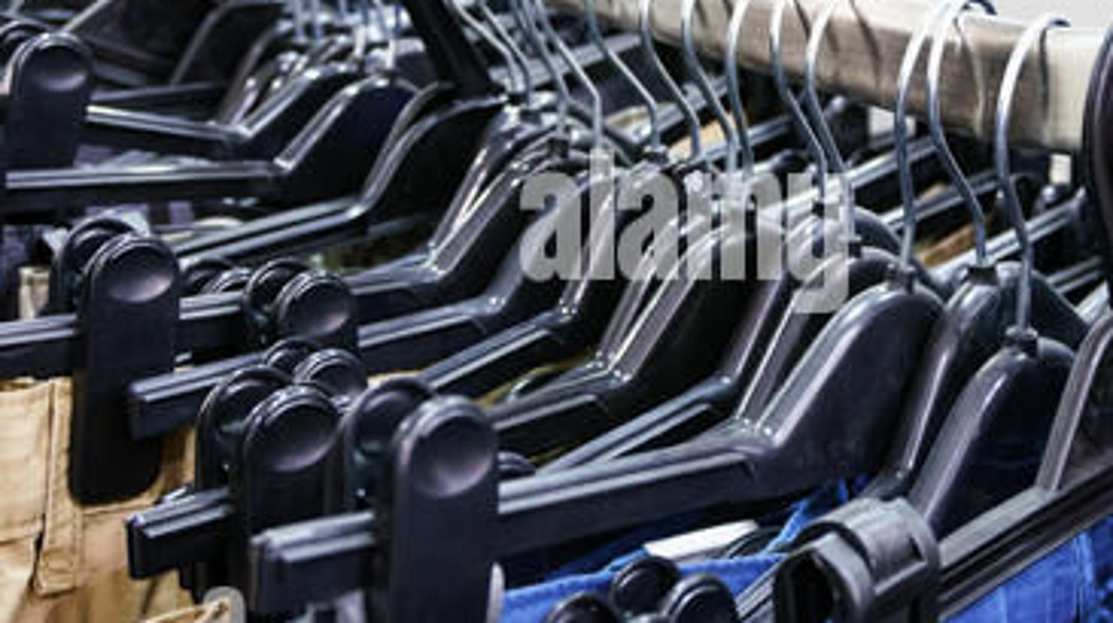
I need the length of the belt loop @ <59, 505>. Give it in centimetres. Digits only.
6
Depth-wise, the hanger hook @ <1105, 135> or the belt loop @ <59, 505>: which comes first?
hanger hook
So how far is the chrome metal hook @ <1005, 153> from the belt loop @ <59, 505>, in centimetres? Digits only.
30
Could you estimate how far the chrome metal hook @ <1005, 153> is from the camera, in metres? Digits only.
0.71
